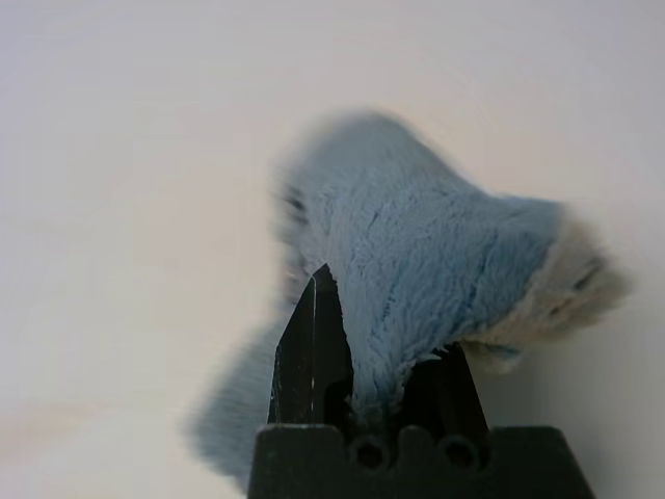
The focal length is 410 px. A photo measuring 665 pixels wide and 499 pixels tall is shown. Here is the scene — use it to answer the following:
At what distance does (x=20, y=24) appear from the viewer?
0.823 ft

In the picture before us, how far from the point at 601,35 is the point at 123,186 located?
234 millimetres

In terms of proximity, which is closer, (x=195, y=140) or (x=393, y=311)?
(x=393, y=311)

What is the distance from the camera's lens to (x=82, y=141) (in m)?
0.207

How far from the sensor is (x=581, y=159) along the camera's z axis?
165 millimetres

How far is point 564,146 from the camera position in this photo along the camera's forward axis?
16.8cm

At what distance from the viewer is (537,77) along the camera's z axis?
0.183m

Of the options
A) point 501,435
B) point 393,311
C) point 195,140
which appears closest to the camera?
point 501,435

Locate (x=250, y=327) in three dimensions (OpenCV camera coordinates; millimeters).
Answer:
(-29, 30, 157)

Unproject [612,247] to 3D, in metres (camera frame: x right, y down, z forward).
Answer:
(0.106, 0.000, 0.150)

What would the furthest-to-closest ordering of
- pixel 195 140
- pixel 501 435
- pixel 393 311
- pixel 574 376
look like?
pixel 195 140 > pixel 574 376 > pixel 393 311 > pixel 501 435

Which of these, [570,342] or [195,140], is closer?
[570,342]

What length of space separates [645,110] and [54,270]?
264mm

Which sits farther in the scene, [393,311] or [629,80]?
[629,80]

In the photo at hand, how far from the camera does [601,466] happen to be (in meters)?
0.131

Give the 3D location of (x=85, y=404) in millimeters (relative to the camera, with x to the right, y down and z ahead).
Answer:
(-92, 59, 154)

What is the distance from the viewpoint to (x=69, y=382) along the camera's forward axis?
159 millimetres

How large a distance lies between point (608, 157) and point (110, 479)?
0.739 ft

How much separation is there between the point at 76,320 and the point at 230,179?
88 mm

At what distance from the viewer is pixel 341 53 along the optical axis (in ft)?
0.670

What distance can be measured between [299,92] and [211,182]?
62 mm

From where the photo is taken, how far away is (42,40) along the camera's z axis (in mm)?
243
